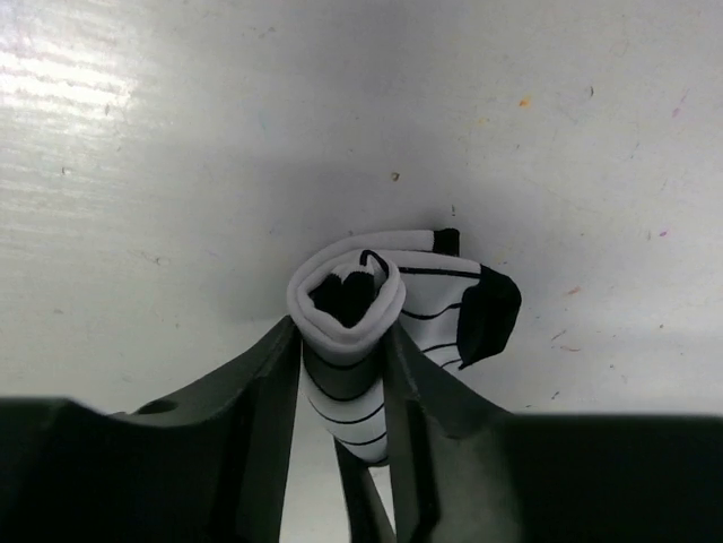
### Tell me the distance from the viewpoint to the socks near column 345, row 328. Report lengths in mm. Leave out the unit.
127

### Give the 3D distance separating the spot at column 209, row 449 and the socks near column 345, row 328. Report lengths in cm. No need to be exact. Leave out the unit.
7

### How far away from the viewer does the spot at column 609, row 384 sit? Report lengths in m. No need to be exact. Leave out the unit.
0.25

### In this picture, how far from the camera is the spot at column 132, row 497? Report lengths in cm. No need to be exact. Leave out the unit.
5

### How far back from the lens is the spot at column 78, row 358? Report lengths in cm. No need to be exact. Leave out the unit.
15

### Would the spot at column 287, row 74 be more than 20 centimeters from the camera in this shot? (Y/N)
N

